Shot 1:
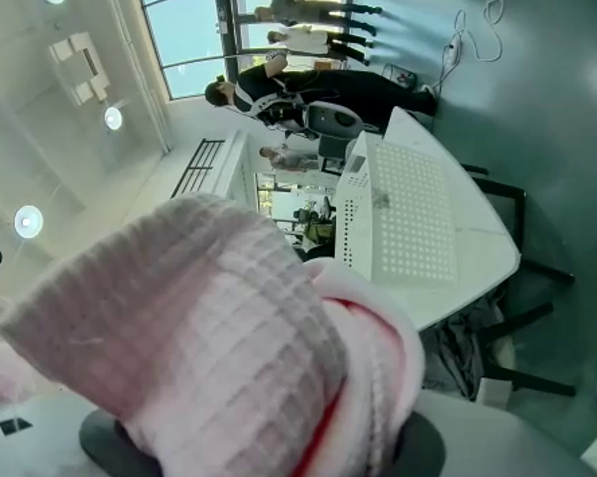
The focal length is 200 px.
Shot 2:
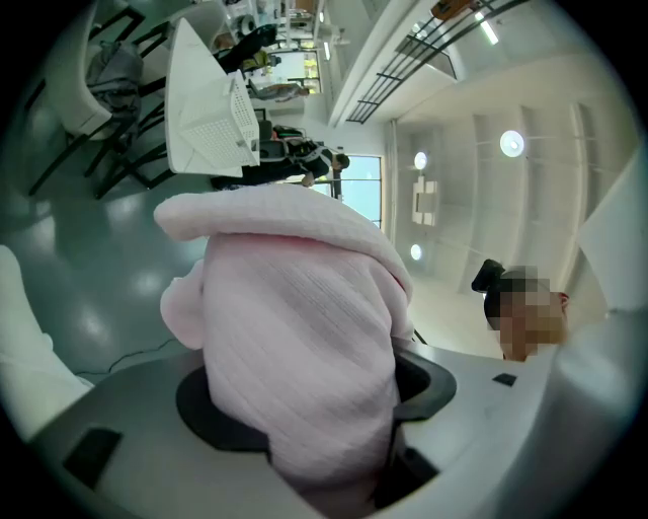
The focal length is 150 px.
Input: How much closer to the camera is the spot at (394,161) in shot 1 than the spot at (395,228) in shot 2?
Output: 517 cm
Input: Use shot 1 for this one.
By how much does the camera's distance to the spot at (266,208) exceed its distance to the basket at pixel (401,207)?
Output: ~611 cm
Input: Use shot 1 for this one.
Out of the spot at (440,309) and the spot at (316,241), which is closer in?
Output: the spot at (440,309)
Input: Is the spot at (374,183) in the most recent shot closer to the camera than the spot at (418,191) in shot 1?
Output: no
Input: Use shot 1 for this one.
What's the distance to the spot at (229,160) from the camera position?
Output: ~474 cm
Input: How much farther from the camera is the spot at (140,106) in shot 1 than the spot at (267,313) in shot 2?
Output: 388 cm
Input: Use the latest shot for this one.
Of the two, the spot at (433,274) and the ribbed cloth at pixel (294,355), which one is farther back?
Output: the spot at (433,274)
